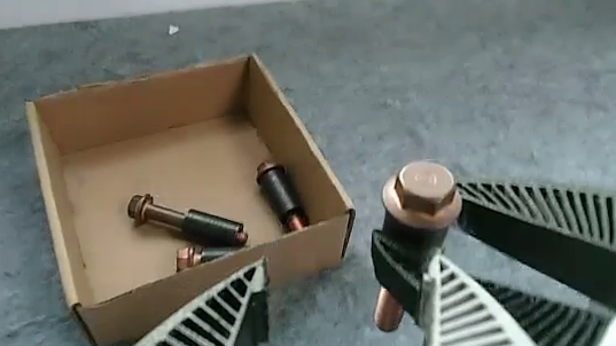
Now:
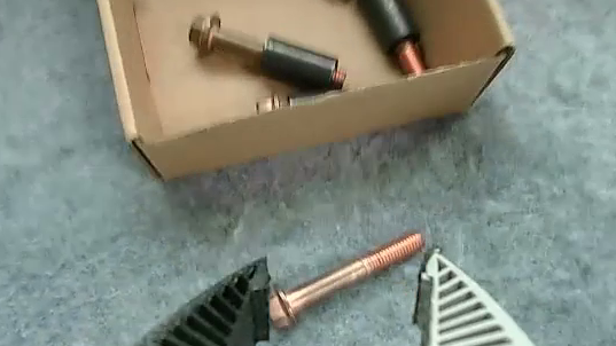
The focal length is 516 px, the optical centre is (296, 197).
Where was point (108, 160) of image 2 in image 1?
[47, 340]
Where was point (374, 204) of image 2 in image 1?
[278, 345]
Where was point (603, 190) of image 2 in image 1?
hidden
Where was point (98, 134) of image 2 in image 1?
[38, 319]
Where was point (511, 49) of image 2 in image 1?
[353, 210]
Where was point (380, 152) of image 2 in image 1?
[279, 302]
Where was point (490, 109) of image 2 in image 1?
[357, 260]
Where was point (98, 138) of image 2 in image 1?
[38, 322]
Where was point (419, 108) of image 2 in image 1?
[302, 263]
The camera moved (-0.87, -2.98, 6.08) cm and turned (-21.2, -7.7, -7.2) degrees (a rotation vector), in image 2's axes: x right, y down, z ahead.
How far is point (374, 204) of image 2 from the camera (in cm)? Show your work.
Match in image 1: (278, 345)
Lens distortion: small
With the camera's turn undone = (278, 345) rotated by (21.2, 7.7, 7.2) degrees = (342, 151)
Disparity in y = 151 - 204 = -53 px
Pixels from centre = 151 - 197 = -46 px
Depth = (focal length * move down - pixels from centre * move ahead) / disparity = (516 * (-2.98) - (-46) * 6.08) / (-53) = (-1537.68 - (-279.68)) / (-53) = -1258 / (-53) = 23.7 cm
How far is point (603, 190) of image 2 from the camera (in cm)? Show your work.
Match in image 1: hidden, so can't triangulate
Depth by eye: about 23.7 cm
